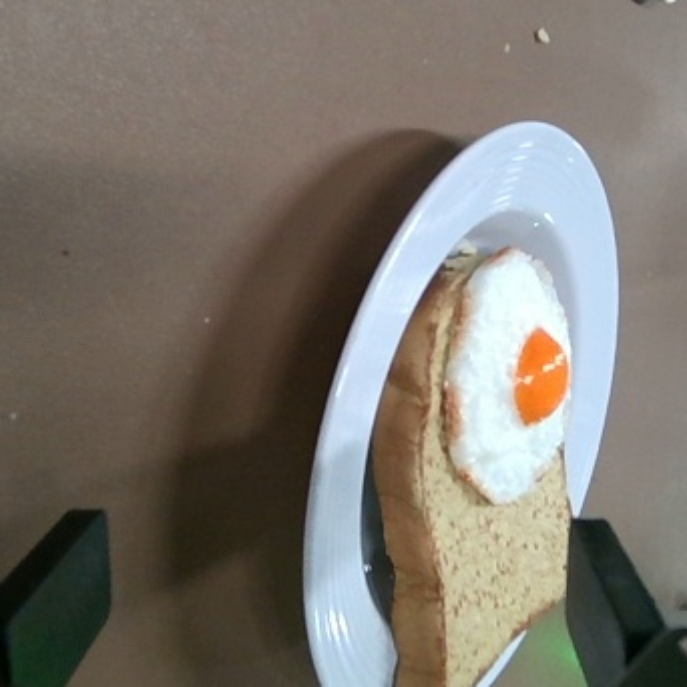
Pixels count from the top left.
### Say whether the plate at (561, 189) is less than 4.8 inches from the pincer tips. Answer in JSON.
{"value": false}

